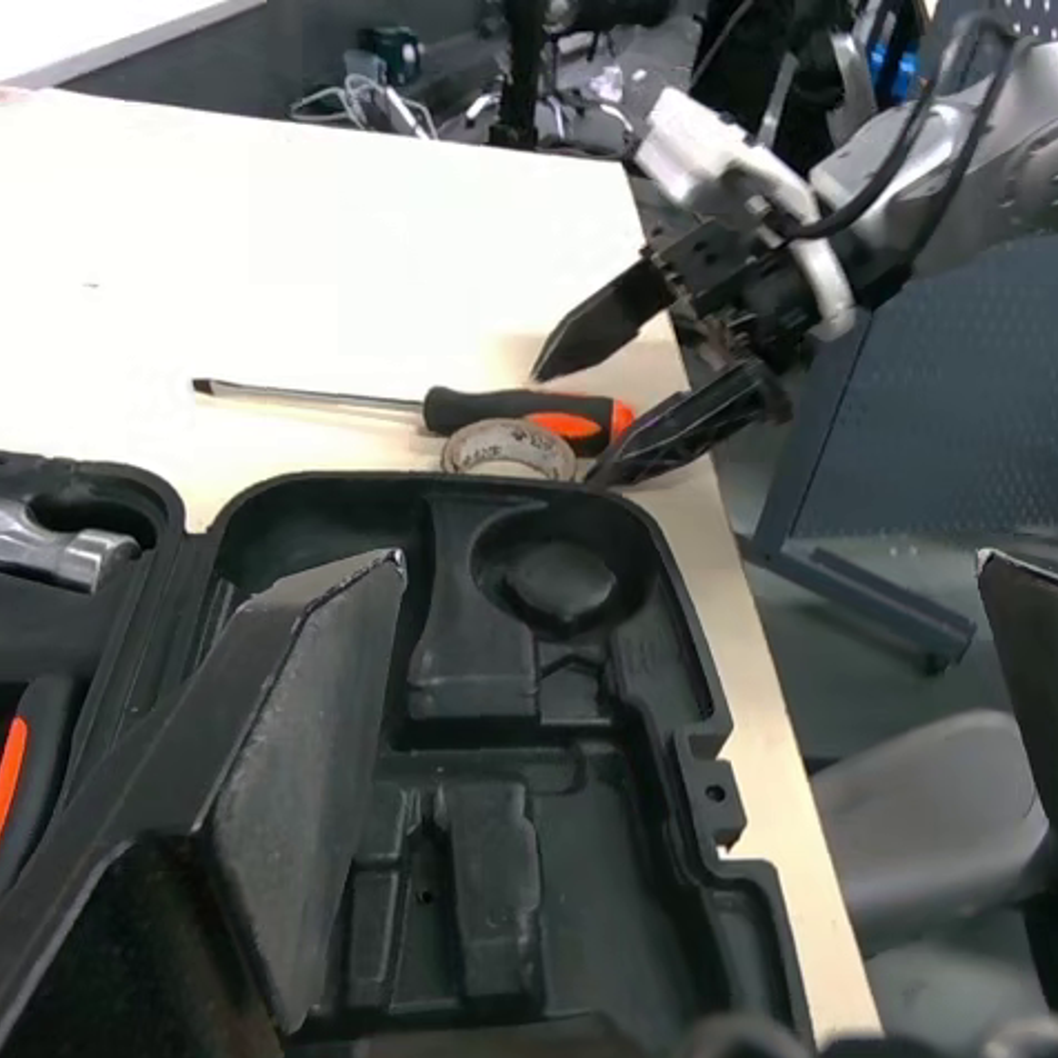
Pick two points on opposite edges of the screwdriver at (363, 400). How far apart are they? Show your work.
Actual size: about 17.9 cm
Edges: (194, 382), (625, 430)
Size in the image = sqrt((625 - 194)^2 + (430 - 382)^2) = 434 px
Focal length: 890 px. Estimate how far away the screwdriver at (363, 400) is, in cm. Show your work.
Depth = focal length * actual size / size in the image = 890 * 17.9 / 434 = 36.7 cm
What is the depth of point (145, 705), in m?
0.211
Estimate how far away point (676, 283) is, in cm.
33.5
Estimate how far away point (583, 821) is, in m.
0.231
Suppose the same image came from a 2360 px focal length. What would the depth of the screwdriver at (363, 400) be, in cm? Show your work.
Depth = focal length * actual size / size in the image = 2360 * 17.9 / 434 = 97.3 cm
